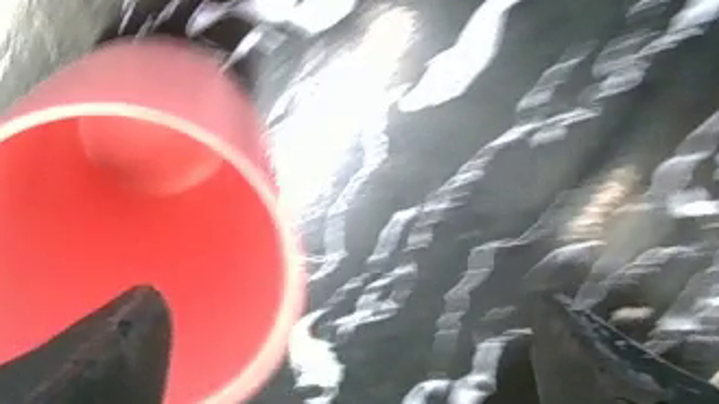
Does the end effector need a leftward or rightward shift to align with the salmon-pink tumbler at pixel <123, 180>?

Left.

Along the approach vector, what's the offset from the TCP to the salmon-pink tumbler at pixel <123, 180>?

~10.0 cm.

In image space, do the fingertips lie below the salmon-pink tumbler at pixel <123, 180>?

Yes.

